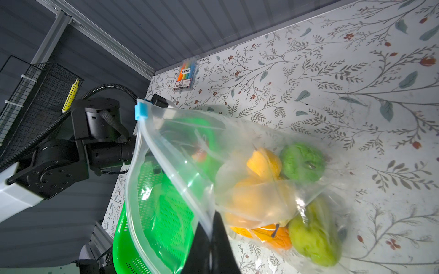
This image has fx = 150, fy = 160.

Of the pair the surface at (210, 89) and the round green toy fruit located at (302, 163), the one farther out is the surface at (210, 89).
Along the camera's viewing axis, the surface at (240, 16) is 0.473 m out.
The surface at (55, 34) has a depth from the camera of 0.567 m.
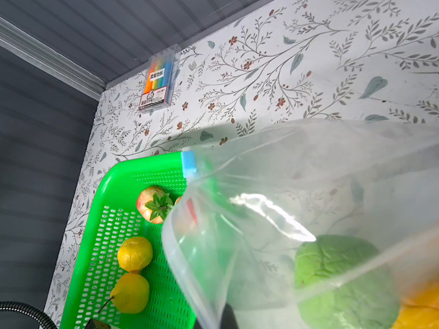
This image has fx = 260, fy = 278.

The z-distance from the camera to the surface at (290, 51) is 0.400 m.
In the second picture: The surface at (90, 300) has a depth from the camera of 0.405 m.
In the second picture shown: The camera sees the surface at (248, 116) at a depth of 0.414 m.
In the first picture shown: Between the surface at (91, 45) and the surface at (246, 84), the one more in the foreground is the surface at (246, 84).
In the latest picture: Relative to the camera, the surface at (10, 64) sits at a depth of 0.670 m.
